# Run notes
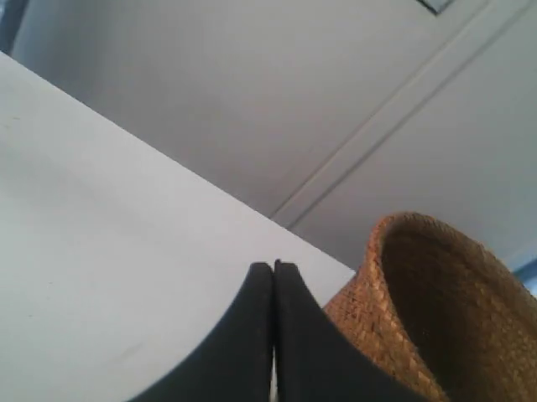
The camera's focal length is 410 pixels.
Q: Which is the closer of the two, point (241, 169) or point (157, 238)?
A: point (157, 238)
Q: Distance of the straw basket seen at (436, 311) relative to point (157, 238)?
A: 35.8 centimetres
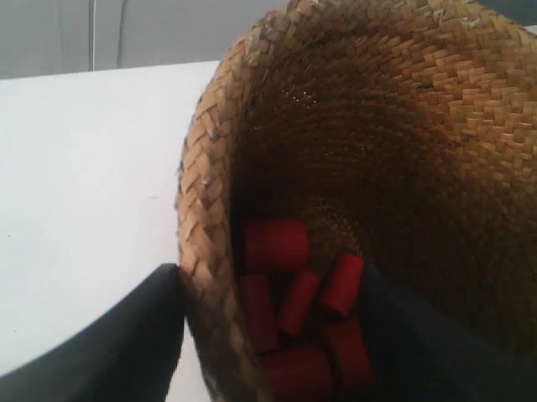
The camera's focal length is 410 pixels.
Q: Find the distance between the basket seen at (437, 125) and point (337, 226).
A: 13.2 centimetres
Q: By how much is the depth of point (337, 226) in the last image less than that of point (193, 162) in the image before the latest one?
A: 76.8 centimetres
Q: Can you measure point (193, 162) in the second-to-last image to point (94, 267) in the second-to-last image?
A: 69.6 centimetres
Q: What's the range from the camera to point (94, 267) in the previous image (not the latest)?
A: 46.6 centimetres
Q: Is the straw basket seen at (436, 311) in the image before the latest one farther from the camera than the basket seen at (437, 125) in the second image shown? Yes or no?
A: yes
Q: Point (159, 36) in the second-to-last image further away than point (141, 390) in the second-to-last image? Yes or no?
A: yes
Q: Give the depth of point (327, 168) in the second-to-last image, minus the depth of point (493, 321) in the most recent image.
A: 80.6 centimetres
